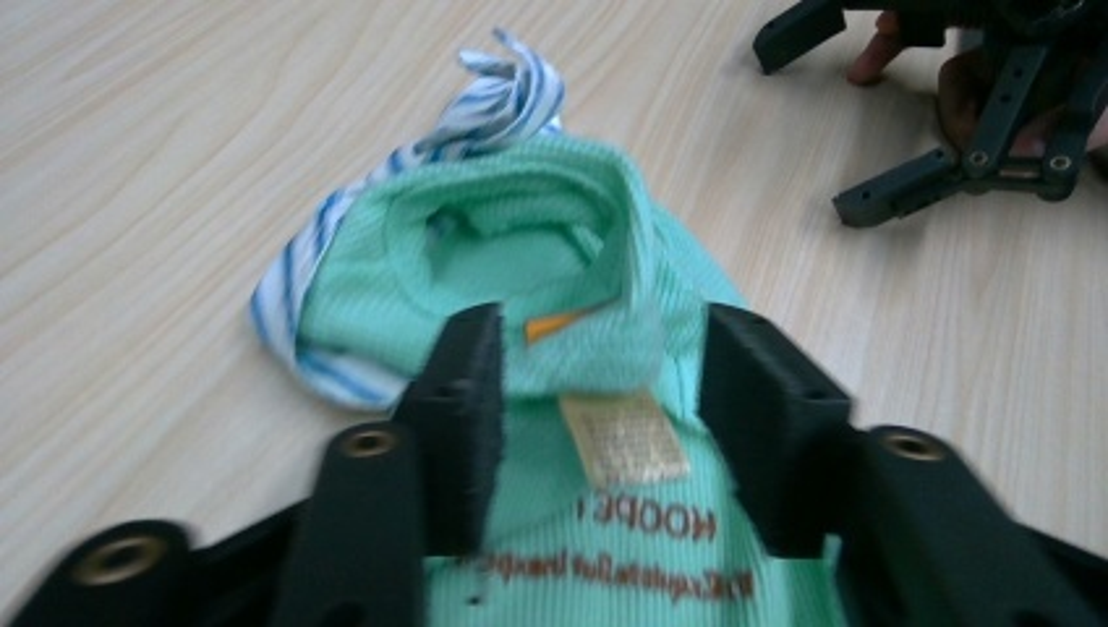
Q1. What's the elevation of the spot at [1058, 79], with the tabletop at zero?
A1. 64mm

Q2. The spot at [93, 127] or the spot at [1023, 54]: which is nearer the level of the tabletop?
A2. the spot at [93, 127]

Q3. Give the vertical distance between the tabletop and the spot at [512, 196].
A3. 31mm

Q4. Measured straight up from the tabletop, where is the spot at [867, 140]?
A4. 0mm

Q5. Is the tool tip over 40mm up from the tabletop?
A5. yes

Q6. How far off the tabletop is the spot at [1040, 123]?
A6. 55mm

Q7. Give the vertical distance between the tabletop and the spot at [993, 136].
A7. 52mm

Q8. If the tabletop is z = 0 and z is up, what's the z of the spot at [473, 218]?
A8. 20mm

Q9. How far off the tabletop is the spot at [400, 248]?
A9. 20mm

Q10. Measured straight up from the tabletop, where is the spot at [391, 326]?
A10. 16mm

